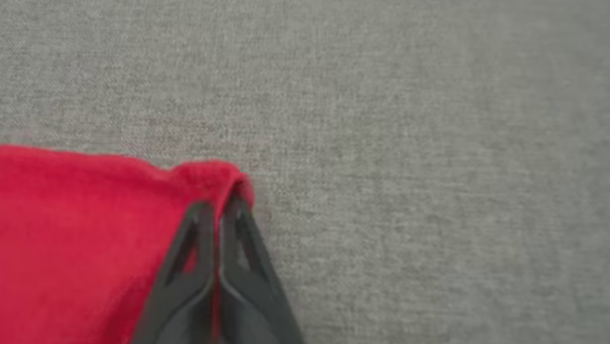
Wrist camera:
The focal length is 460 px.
Operator: Estimate the camera's range to the surface at 274,61. I need it in m. A rough figure will do. Reply in plain English.
Robot: Its depth is about 0.14 metres.
Operator: How far is the surface at 150,252 located from the surface at 67,15? I need it in m. A rough figure will do. Reply in plain English.
Robot: Just about 0.10 metres.
Operator: The surface at 150,252: less than 0.2 metres from camera? Write 1 for yes and 0 for no.
Robot: 1
Operator: If you stretched a string from the surface at 365,307 straight to the surface at 375,58, how long would it be? I need it in m. A rough figure will do. Reply in plain English.
Robot: I'd say 0.07 metres.
Operator: Give the 3D distance separating the surface at 274,61 and the surface at 105,116. I need it in m. A rough figure will do. Reply in plain English.
Robot: The distance is about 0.05 metres.
Operator: Please report the distance between the lens and the surface at 365,307. I need it in m. A rough figure will do. Reply in plain English.
Robot: It's about 0.10 metres away.
Operator: How far from the camera would you say the surface at 67,15 is? I need it in m. A rough figure will do. Reply in plain English.
Robot: The camera is 0.15 metres from the surface at 67,15.
Operator: How far is the surface at 105,116 from me, looking through this camera? I need it in m. A rough figure will do. Reply in plain English.
Robot: The surface at 105,116 sits about 0.12 metres away.
